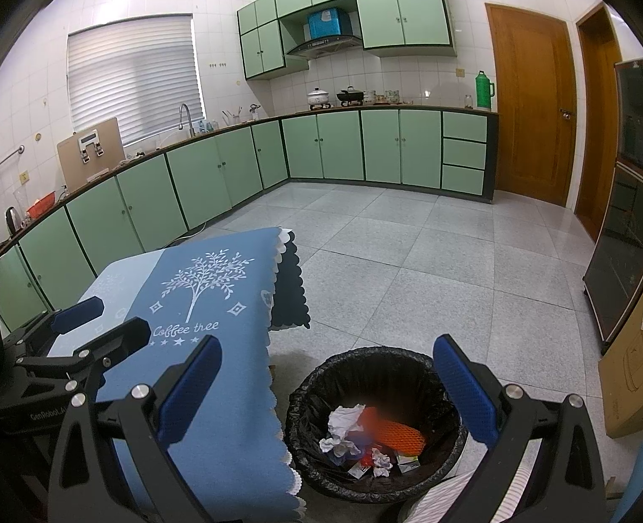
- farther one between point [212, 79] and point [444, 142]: point [212, 79]
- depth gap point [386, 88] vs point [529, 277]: 1.13m
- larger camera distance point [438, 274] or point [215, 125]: point [215, 125]
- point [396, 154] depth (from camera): 2.02m
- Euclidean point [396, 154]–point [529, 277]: 1.49m
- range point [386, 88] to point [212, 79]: 1.86m
